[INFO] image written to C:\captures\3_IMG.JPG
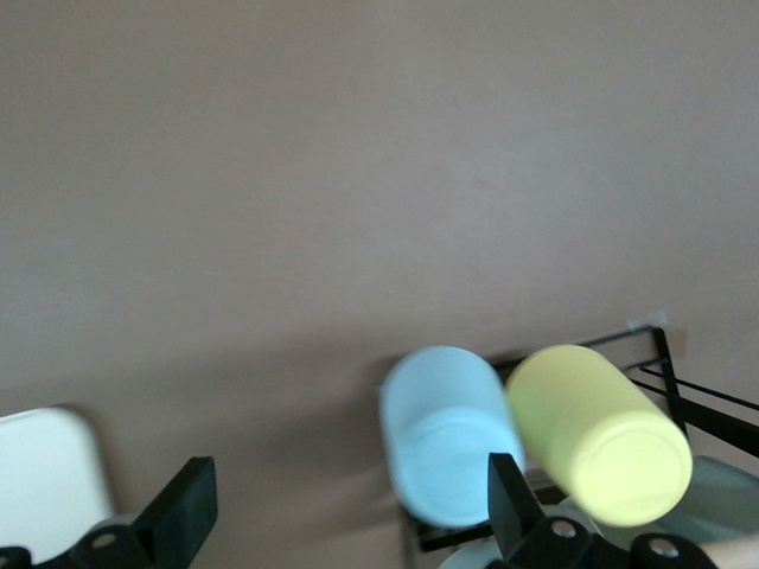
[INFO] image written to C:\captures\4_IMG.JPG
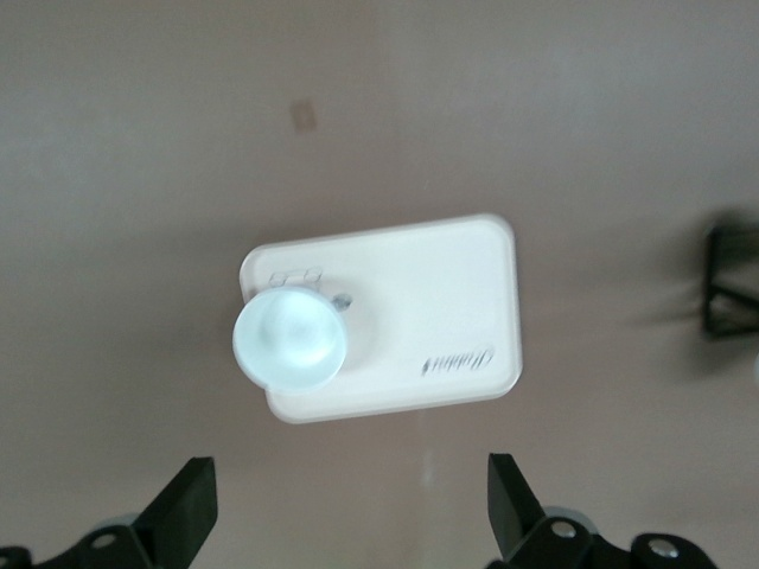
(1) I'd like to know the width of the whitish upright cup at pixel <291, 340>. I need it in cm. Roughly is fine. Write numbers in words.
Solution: twelve centimetres
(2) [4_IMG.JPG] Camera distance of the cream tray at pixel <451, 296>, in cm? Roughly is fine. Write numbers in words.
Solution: fifty-three centimetres
